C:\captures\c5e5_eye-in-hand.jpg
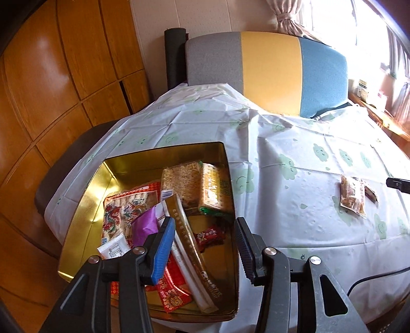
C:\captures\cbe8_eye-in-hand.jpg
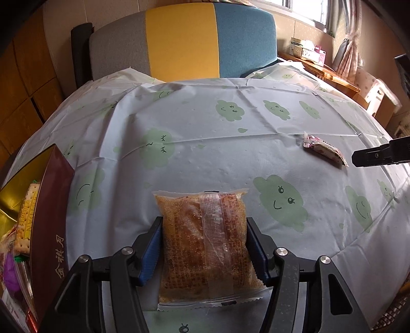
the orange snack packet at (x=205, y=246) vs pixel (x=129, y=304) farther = The orange snack packet at (x=205, y=246).
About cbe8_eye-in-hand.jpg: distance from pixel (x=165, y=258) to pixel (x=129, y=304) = 2 inches.
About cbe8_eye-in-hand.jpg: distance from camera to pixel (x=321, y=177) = 6 inches.
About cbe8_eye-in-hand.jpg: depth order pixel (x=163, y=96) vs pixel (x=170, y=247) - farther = Pixel (x=163, y=96).
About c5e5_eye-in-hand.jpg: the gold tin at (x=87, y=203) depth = 10 inches.
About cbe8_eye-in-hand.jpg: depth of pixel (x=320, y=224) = 5 inches.
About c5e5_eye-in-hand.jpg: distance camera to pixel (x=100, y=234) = 9 inches.
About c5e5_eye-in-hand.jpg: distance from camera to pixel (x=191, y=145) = 12 inches.
